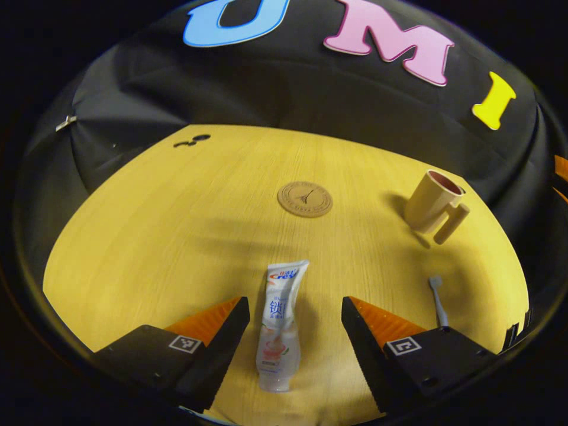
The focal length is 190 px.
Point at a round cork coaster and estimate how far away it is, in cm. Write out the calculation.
Location: (305, 200)
Endpoints: (278, 199), (331, 199)
Apparent size = 331 - 278 = 53 px
True size ≈ 8.9 cm
Depth = focal length · true size / apparent size = 190 · 8.9 / 53 = 31.9 cm
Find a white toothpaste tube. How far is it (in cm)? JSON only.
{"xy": [278, 354], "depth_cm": 12.8}
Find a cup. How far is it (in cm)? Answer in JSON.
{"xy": [433, 205], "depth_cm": 25.3}
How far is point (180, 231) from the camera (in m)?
0.220
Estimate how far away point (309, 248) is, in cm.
23.9
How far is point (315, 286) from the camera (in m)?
0.202
